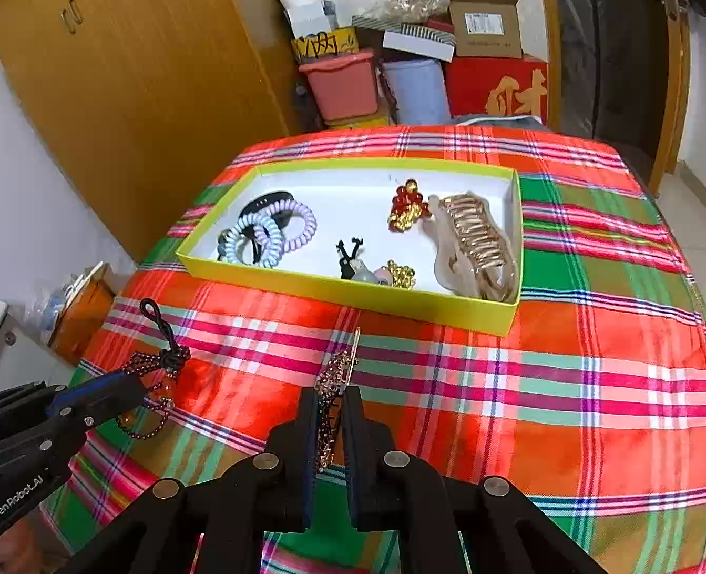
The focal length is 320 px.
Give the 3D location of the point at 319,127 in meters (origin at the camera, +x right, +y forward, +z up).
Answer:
(-0.096, 0.923, 0.500)

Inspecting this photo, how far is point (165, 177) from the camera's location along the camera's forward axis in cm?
81.2

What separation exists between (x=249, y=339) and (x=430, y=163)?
217 mm

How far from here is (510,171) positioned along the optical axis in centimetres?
24.5

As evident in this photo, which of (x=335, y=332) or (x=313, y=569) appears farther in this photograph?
(x=335, y=332)

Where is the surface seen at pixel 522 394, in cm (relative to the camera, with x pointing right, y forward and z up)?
(9.8, 15.9, -5.9)

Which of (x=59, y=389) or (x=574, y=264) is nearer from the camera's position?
(x=59, y=389)

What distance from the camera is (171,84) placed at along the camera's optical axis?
595 mm

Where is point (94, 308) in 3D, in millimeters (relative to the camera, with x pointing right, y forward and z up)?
(-729, 701, -44)

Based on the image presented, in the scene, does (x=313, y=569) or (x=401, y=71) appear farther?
(x=401, y=71)

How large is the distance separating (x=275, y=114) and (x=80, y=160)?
2.262ft

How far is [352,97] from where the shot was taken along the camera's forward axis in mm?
868

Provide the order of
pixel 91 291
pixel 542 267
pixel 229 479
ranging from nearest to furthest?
pixel 229 479 → pixel 542 267 → pixel 91 291

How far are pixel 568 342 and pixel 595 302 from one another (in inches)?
1.75

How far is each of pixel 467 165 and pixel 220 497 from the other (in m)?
0.290

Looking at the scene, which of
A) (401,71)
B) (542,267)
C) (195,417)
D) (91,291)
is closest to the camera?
(195,417)

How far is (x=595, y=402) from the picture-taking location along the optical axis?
14.2cm

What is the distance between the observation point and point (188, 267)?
0.275 meters

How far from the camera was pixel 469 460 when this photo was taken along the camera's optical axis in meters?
0.144

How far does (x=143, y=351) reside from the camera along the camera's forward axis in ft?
0.791

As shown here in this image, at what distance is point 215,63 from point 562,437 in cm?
86.3

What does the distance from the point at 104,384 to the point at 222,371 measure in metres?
0.093

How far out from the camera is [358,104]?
892mm
